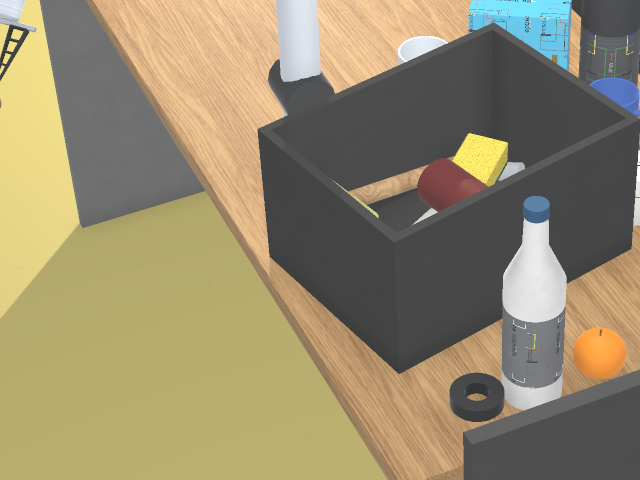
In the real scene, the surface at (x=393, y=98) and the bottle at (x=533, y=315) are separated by 46 cm, point to point.
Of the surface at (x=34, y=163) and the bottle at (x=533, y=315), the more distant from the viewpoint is the surface at (x=34, y=163).
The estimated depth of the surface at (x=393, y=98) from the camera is 248 cm.
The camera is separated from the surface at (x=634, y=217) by 251 cm.
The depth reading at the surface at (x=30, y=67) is 431 cm.
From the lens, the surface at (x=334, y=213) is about 228 cm away.
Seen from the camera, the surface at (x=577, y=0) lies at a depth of 344 cm.
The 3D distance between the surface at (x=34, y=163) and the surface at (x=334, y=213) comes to 186 cm.
